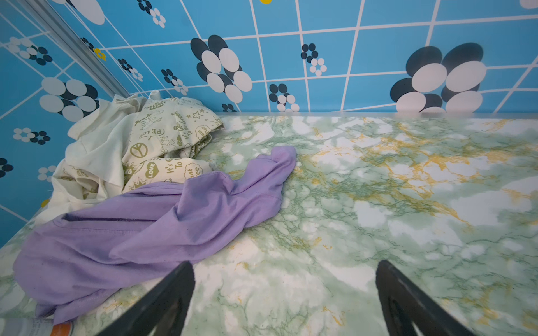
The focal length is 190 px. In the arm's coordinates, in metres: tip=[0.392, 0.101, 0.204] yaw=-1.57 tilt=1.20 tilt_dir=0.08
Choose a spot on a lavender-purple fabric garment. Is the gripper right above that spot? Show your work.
Lavender-purple fabric garment: pixel (113, 245)
Where the gripper would land: (313, 311)
Error right in the image ≈ -0.312 m
Error up in the image ≈ 0.084 m
Image right, in the arm's axes = (cos(yaw), sin(yaw)) = (cos(-1.57), sin(-1.57)) = (0.001, -1.000)
Image up, in the arm's axes = (-sin(yaw), cos(yaw)) = (1.000, 0.001)
Move = error right × image right + error up × image up = -0.312 × (0.001, -1.000) + 0.084 × (1.000, 0.001) = (0.084, 0.312) m
Goal = tip + move = (0.392, 0.101) + (0.084, 0.312) = (0.476, 0.413) m
Length of the move = √(0.084² + 0.312²) = 0.323 m
Lined up (within 0.02 m)? 0.323 ≥ 0.02, so no
